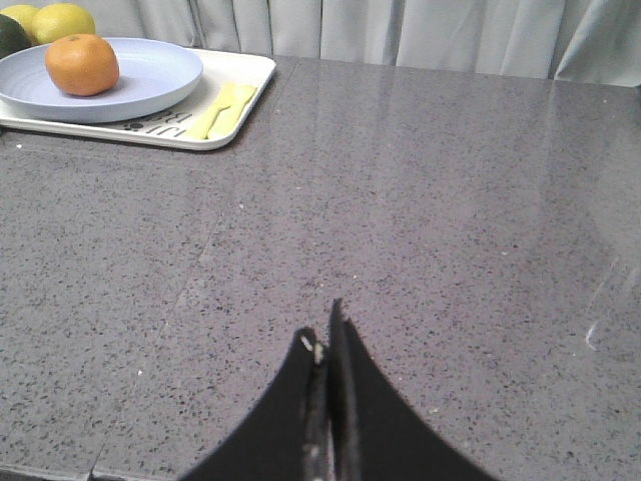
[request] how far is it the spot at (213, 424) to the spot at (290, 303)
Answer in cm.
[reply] 9.5 cm
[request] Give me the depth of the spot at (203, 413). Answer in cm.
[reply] 25.9 cm
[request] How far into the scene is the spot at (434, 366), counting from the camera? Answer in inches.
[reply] 11.5 in
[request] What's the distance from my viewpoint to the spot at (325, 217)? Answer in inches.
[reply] 16.0 in
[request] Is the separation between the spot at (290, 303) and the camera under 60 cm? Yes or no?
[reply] yes
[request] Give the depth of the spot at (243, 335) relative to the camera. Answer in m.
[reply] 0.303 m
